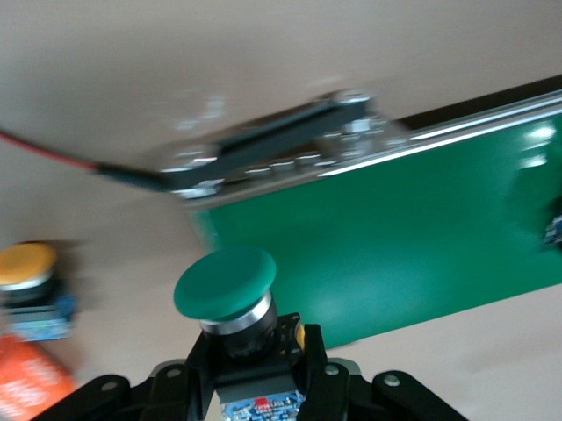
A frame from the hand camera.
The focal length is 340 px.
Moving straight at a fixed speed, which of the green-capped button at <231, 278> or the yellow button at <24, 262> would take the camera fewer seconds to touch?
the green-capped button

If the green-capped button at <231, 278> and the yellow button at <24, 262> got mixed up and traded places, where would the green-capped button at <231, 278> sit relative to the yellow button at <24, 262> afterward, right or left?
left

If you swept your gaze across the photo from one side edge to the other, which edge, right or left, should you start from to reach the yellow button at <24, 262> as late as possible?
right

